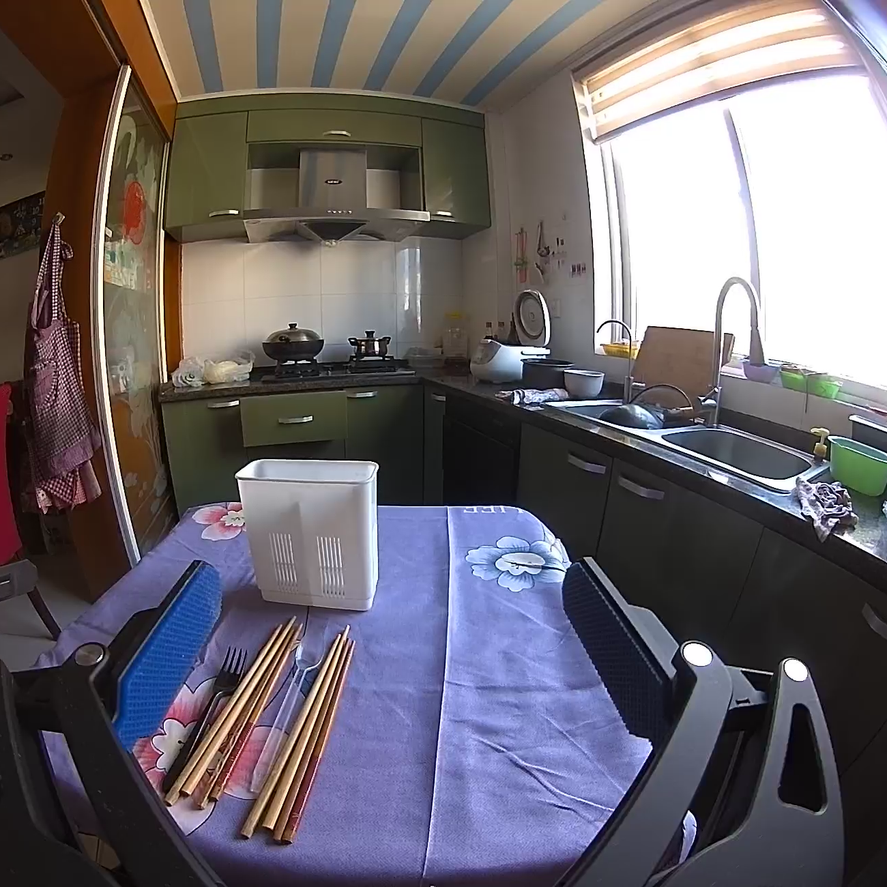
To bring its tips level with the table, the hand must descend 8.7 inches.
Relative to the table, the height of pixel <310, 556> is 2.8 inches.
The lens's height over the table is 11.5 inches.
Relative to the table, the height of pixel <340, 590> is 1.1 inches.
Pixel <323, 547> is 3.2 inches above the table.
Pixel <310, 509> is 5.0 inches above the table.
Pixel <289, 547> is 3.1 inches above the table.
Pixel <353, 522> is 4.5 inches above the table.
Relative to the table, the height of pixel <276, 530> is 3.9 inches.
